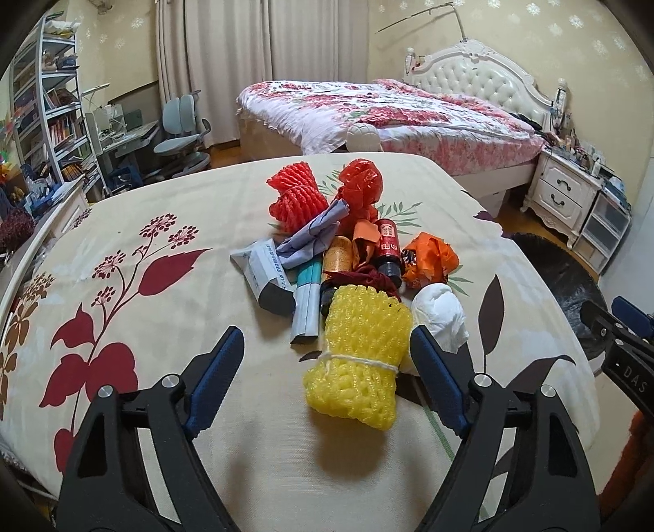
Can you see whether pixel (x=440, y=109) or pixel (x=229, y=361) is farther from the camera? Answer: pixel (x=440, y=109)
How far off is pixel (x=483, y=333) from whoever took this picture? Don't use digits. Answer: six inches
ok so pixel (x=424, y=83) and pixel (x=213, y=460), which one is further away from the camera in this shot Answer: pixel (x=424, y=83)
For this image, is the camera closer to pixel (x=342, y=299) or not, when compared with pixel (x=454, y=463)? Write 1 for yes and 0 for no. Answer: 0
Using depth, how far is pixel (x=440, y=109) from pixel (x=229, y=361)? Don't use digits. Answer: fifty-three inches
